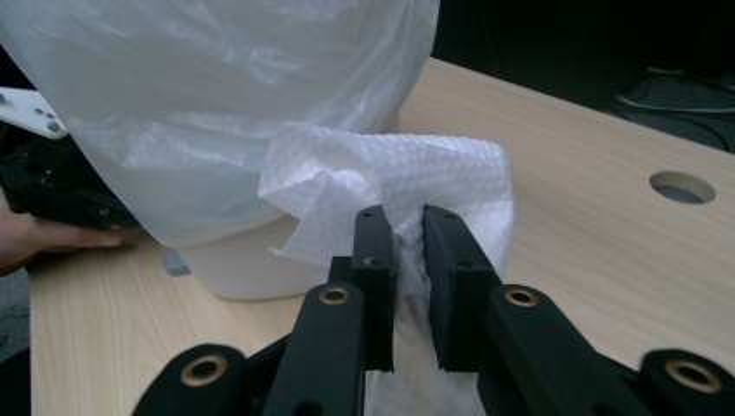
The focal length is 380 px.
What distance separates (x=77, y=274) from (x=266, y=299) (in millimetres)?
189

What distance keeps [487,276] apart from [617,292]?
25.1cm

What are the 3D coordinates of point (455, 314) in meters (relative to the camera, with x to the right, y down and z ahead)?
(0.017, 0.021, 0.073)

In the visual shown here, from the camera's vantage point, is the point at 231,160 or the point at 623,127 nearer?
the point at 231,160

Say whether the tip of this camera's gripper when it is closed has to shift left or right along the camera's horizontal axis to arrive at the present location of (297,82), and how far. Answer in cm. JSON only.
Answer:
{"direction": "left", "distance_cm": 4.0}

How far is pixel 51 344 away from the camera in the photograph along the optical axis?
285 millimetres

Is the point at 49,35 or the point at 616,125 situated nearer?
the point at 49,35

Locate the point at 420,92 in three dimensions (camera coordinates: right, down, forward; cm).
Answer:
(7.6, -16.3, 52.6)

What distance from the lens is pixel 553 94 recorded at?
161.1 centimetres

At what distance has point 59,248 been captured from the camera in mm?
331

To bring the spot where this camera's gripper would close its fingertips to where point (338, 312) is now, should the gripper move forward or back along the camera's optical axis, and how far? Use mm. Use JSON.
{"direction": "back", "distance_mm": 49}

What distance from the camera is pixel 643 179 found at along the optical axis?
346 millimetres

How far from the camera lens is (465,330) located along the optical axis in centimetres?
7.4

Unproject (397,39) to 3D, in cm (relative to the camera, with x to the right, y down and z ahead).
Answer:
(1.5, -8.2, 18.1)

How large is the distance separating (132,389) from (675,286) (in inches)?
14.95

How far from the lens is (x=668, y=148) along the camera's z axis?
0.376m

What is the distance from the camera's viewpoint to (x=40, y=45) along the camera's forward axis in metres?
0.143

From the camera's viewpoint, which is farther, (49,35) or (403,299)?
(49,35)

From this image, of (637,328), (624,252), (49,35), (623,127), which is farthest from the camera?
(623,127)

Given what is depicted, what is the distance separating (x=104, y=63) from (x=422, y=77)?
47.2 centimetres

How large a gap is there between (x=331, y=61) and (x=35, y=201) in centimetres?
27.1

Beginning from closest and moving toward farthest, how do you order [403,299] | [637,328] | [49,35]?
[403,299]
[49,35]
[637,328]

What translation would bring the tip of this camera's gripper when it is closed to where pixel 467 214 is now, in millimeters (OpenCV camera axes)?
(26, -7, 17)

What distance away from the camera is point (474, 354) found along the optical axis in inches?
2.97

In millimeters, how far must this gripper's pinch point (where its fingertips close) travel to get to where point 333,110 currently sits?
93

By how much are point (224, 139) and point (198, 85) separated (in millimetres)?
26

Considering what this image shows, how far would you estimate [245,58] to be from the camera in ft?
0.522
